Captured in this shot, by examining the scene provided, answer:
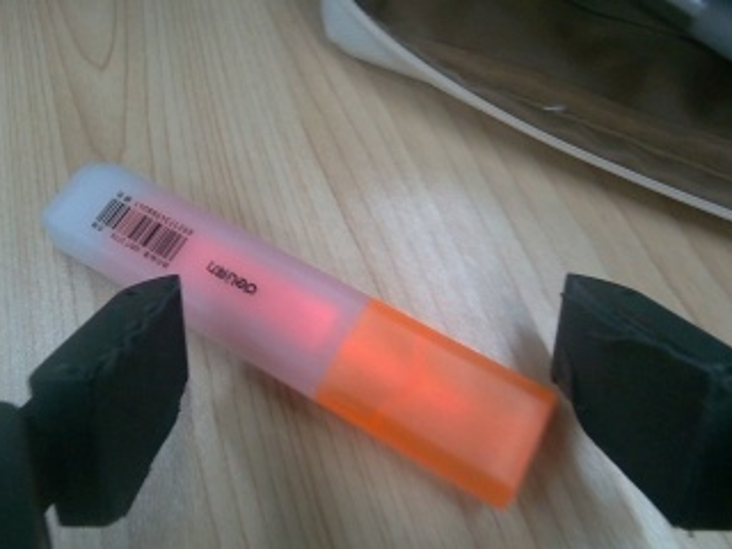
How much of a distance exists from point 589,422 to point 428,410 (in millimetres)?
26

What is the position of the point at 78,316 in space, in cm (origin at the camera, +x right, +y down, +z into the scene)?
(-7.0, 1.0, 11.6)

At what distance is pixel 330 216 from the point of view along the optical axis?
127mm

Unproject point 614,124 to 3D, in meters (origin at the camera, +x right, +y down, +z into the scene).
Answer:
(0.060, -0.037, 0.126)

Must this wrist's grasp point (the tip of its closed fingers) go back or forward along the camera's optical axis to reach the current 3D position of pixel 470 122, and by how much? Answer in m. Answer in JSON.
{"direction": "forward", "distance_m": 0.026}

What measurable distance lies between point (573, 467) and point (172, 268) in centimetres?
9.3

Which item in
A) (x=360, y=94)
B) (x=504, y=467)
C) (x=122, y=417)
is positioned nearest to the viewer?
(x=122, y=417)

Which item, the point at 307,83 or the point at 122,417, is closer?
the point at 122,417

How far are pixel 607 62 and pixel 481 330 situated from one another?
0.260ft

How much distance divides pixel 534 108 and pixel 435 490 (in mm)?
94

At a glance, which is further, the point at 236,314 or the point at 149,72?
the point at 149,72

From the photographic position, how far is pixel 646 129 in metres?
0.12

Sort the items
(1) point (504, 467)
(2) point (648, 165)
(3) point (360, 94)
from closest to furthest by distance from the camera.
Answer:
(1) point (504, 467)
(2) point (648, 165)
(3) point (360, 94)

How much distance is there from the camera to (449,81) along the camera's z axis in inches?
4.98

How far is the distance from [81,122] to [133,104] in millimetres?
16

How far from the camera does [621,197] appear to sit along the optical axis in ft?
0.42

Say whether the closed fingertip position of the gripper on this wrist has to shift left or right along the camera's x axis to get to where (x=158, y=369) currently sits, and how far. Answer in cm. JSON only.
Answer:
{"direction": "left", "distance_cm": 3.2}

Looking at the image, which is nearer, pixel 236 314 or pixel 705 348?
pixel 705 348

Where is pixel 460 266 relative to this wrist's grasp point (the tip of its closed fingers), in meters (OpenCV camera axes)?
(0.023, -0.010, 0.009)

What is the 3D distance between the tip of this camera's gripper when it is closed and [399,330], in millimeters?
15

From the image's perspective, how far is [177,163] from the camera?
0.438ft

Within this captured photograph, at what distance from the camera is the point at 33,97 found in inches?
5.64

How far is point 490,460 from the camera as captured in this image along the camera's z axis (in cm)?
9.0

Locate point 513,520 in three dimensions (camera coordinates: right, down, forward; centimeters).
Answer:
(2.9, 4.9, 10.0)

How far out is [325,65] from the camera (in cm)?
14.7

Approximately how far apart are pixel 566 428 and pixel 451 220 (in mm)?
54

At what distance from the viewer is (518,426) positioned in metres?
0.09
